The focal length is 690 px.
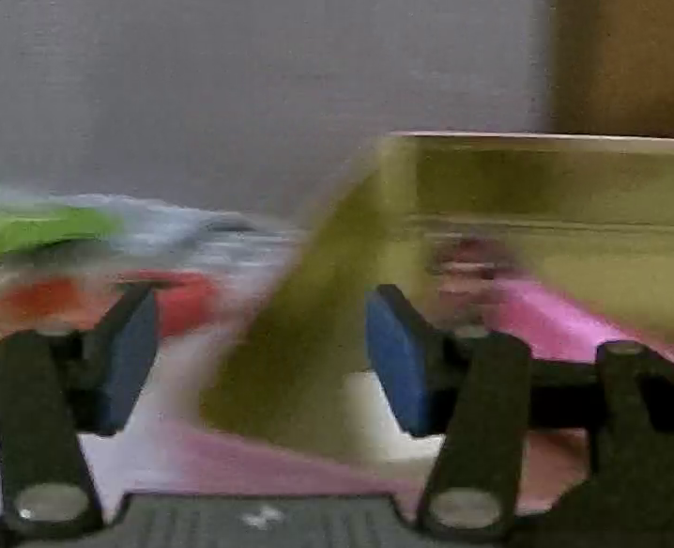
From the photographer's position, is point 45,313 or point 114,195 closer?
point 45,313

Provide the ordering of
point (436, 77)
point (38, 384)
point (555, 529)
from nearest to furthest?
point (555, 529) → point (38, 384) → point (436, 77)

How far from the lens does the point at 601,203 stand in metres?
0.431

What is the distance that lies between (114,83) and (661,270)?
0.392 metres

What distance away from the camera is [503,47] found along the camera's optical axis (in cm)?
42.7

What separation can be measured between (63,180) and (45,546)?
51.1 cm

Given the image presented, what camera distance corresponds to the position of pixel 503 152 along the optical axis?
43.3 cm

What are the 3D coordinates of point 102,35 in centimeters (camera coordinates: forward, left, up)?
(46.4, 16.8, 16.8)

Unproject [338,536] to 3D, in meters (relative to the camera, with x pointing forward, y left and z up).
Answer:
(0.059, -0.001, -0.023)

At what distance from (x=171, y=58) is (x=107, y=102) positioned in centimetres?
6.3

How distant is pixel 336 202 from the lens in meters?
0.349

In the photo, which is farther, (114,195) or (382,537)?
(114,195)

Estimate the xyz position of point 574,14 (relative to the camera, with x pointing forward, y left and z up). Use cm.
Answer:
(40.3, -15.3, 15.5)

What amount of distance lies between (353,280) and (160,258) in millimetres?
116

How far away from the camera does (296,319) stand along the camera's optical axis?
293mm

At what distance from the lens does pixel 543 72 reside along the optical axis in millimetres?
429

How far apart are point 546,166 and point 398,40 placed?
125 mm

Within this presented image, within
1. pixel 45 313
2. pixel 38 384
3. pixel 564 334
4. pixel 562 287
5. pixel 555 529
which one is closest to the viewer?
pixel 555 529

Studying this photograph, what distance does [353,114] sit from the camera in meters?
0.462

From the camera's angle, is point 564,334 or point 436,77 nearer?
point 564,334

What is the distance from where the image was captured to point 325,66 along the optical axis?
0.451 meters

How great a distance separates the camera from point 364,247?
39.8cm

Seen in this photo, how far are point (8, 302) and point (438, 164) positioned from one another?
0.271m
